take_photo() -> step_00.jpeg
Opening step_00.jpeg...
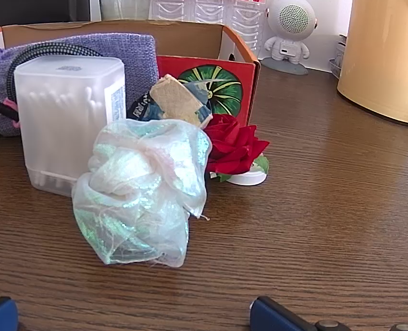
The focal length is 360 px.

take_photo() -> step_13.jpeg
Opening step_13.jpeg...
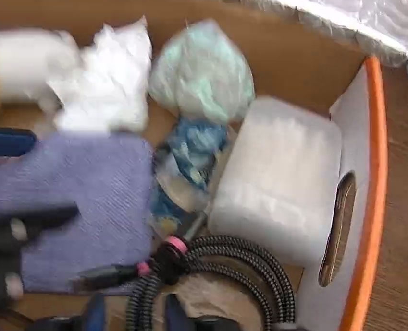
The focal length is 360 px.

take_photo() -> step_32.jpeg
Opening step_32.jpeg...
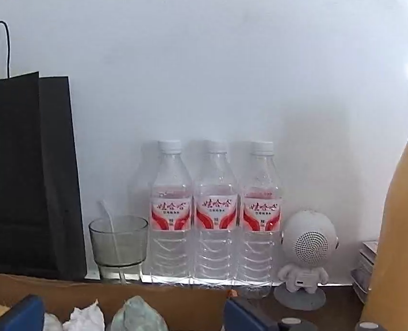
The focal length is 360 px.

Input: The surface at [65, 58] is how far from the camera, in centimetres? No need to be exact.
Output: approx. 50 cm
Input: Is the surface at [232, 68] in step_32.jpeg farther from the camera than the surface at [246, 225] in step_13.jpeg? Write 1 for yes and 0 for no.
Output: 1
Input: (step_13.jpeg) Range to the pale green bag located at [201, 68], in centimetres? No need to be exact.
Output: approx. 21 cm
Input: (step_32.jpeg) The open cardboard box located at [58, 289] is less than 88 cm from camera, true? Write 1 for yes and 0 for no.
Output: 1
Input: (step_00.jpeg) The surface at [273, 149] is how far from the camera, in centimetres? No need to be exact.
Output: approx. 31 cm
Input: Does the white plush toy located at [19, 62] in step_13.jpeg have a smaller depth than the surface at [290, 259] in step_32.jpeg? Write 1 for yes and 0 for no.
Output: 1
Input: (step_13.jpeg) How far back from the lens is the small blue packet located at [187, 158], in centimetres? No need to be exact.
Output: approx. 21 cm
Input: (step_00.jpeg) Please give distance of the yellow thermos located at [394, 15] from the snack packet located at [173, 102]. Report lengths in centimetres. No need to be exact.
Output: approx. 36 cm
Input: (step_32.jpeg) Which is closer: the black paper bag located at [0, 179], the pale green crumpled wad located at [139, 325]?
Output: the pale green crumpled wad
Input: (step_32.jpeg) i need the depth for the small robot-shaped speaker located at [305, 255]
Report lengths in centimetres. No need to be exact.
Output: approx. 47 cm
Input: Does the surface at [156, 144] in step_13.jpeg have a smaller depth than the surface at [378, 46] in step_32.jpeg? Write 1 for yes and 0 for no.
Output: 1
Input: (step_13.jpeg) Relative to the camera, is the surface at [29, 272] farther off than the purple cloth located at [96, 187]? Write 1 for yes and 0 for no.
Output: 0
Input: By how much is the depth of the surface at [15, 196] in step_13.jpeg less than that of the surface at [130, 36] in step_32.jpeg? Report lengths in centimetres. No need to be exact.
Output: 30 cm
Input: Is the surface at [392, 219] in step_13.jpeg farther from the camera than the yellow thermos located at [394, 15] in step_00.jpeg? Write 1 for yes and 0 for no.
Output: 0
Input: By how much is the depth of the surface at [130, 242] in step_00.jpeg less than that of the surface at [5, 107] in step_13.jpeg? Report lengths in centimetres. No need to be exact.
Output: 9 cm
